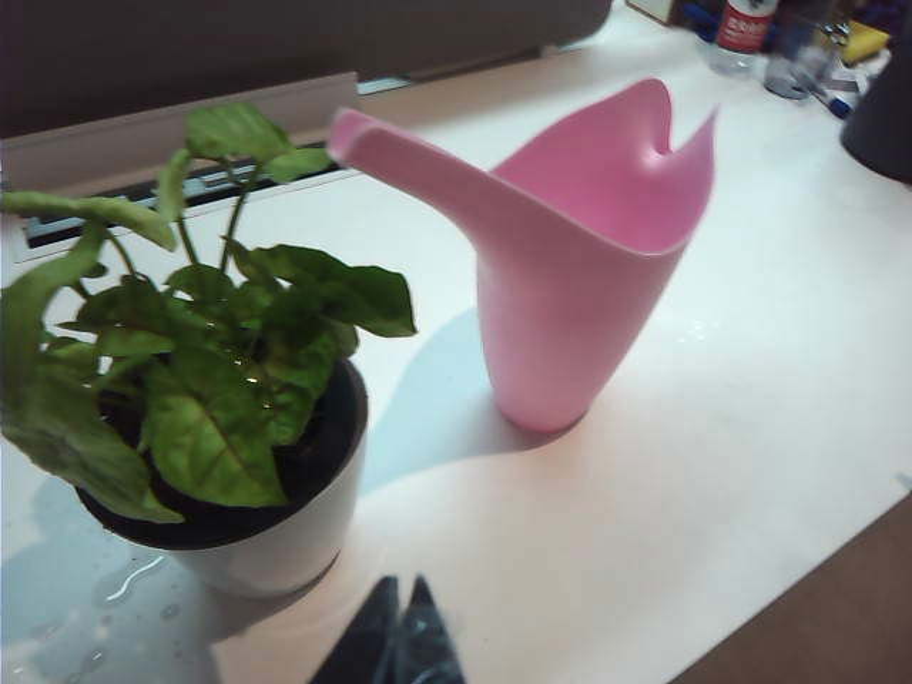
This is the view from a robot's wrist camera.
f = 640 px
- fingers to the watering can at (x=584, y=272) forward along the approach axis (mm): 230
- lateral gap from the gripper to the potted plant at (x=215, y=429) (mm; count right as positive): -78
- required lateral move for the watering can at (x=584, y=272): right
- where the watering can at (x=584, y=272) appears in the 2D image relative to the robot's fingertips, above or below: above
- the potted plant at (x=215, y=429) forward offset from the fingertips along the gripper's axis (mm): 115
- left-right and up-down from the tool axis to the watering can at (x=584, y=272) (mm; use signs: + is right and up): (64, -44)
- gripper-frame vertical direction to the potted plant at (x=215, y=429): down
